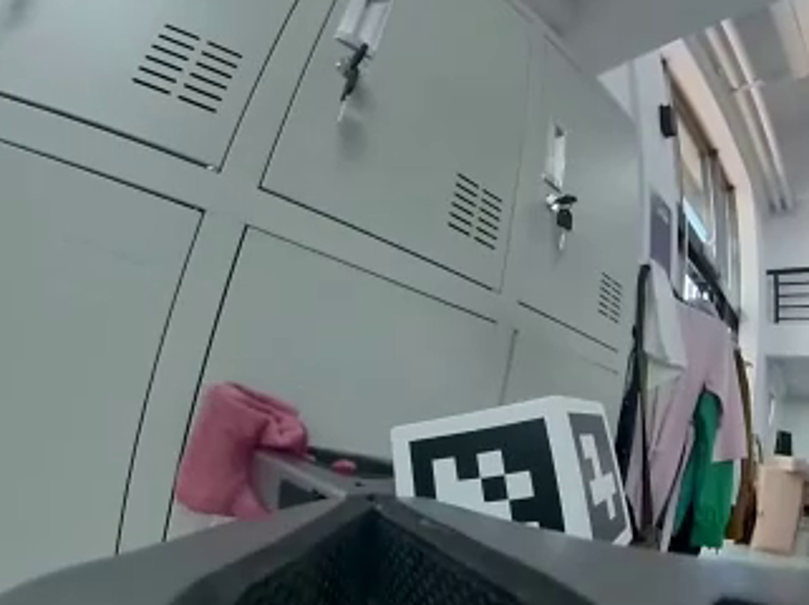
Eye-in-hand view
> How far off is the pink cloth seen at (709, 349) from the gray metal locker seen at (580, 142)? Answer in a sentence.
A straight line from the gray metal locker seen at (580, 142) to the pink cloth seen at (709, 349) would be 36.9 inches long.
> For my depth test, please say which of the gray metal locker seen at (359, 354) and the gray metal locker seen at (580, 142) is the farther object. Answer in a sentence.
From the camera's viewpoint, the farther of the gray metal locker seen at (359, 354) and the gray metal locker seen at (580, 142) is the gray metal locker seen at (580, 142).
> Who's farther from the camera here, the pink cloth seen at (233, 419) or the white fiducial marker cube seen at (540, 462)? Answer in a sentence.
Between the pink cloth seen at (233, 419) and the white fiducial marker cube seen at (540, 462), the greater distance from the camera belongs to the pink cloth.
